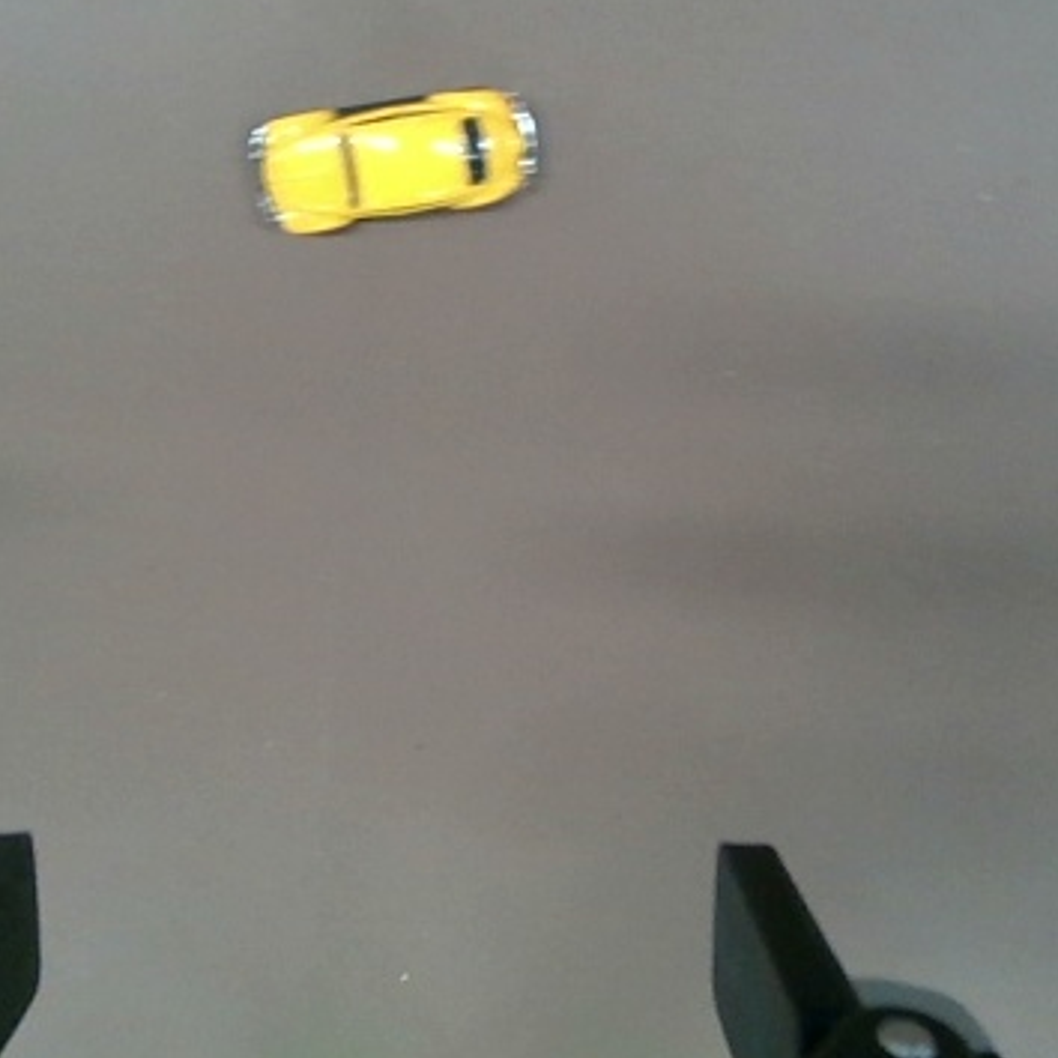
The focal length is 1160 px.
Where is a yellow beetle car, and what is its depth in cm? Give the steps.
Pixel: (390, 162)
Edge pixels: (260, 182), (535, 138)
Span in the image = √((535 − 260)² + (182 − 138)²) = 278 px
True span ≈ 11.2 cm
Depth = focal length × true span ÷ span in the image = 1160 × 11.2 ÷ 278 = 46.7 cm
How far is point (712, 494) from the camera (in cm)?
52.4
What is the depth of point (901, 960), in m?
0.598
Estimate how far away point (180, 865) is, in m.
0.591
